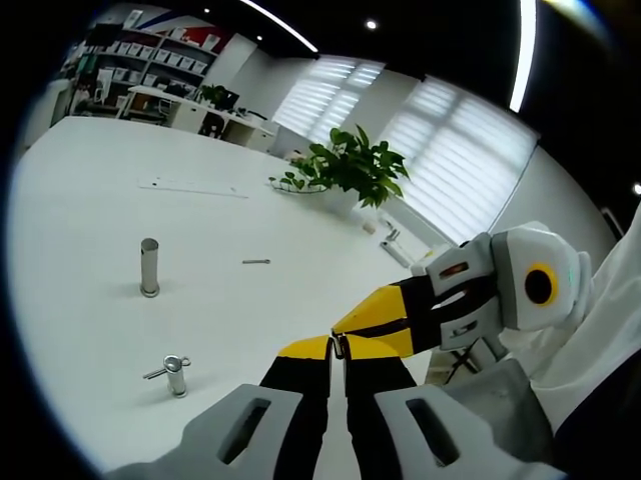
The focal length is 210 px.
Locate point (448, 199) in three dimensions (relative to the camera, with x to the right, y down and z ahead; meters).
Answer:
(1.263, -0.492, 2.067)

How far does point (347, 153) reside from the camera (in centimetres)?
76.3

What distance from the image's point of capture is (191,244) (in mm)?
267

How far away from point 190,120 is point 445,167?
10.228 ft

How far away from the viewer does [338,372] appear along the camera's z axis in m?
0.235

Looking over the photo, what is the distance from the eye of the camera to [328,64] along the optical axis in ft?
9.770

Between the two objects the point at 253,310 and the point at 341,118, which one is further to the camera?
the point at 341,118

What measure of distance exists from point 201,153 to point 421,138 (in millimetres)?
2398

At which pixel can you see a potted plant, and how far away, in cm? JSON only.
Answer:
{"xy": [351, 165], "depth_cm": 73.0}

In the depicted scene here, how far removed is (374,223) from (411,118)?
6.424 ft

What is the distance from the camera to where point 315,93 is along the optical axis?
3.090 m

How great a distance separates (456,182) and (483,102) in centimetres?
122.3

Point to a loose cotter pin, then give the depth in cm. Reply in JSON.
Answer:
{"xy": [255, 262], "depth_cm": 33.0}

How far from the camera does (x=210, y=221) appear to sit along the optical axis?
339 millimetres

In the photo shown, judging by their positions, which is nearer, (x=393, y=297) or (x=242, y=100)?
(x=393, y=297)

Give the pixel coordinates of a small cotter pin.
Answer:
(341,346)

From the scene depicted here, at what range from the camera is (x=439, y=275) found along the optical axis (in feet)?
0.419

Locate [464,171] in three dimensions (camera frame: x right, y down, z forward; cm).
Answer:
(145.7, -81.1, 194.9)

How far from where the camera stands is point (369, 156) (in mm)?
790

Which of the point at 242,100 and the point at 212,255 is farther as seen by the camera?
the point at 242,100
